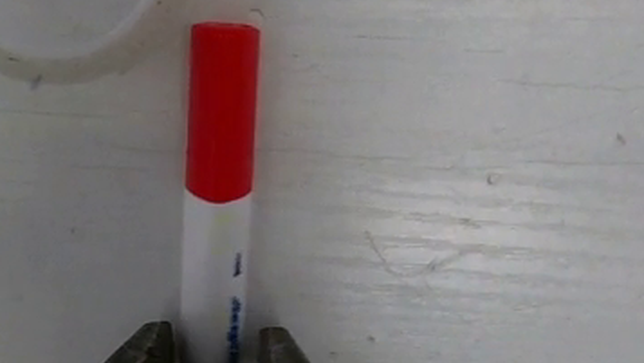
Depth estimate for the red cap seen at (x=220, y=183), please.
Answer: 129mm
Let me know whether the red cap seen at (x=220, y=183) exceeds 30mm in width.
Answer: no
